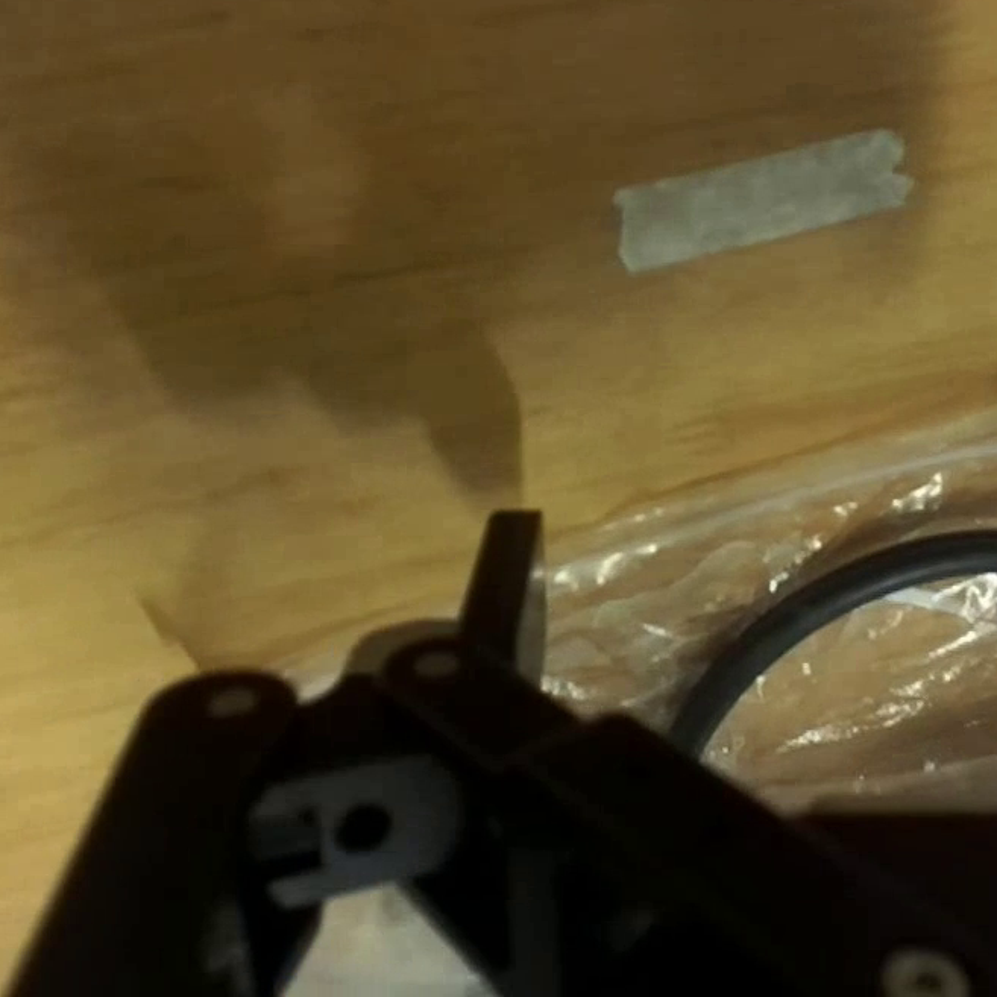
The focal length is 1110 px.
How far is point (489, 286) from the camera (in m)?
0.147
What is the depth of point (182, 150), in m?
0.125
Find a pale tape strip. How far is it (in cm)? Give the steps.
Pixel: (765, 199)
Opposite edges: (619, 234), (901, 167)
Span in pixels = sqrt((901 - 619)^2 + (234 - 167)^2) = 290 px
True span: about 3.9 cm
Depth = focal length * true span / span in pixels = 1110 * 3.9 / 290 = 14.9 cm
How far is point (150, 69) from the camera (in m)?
0.119
